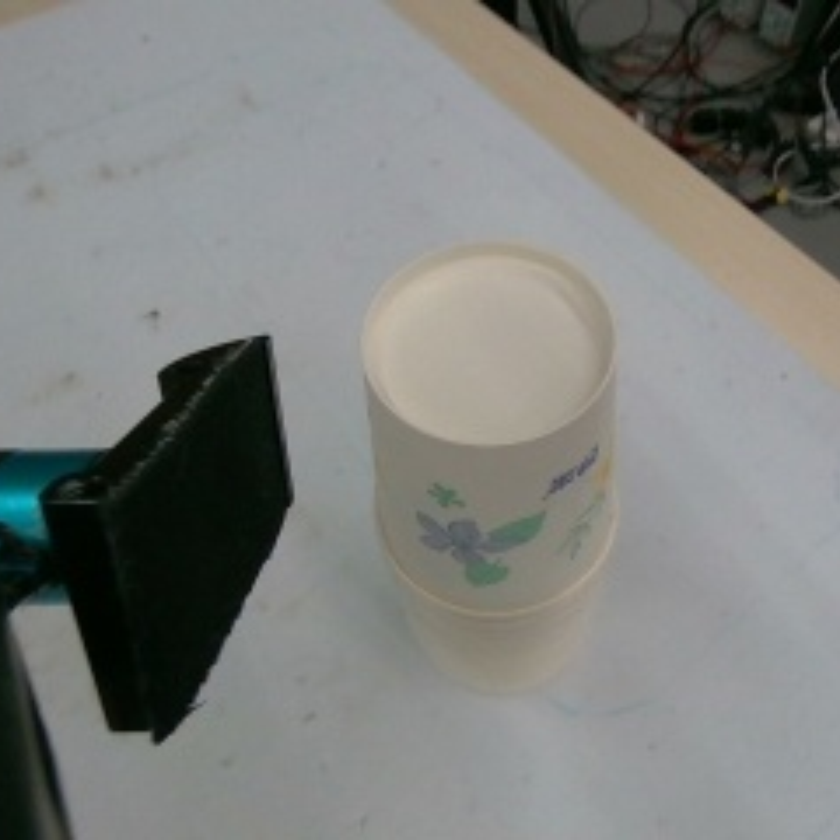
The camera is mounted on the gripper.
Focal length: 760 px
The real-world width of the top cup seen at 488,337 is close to 2.0 inches.
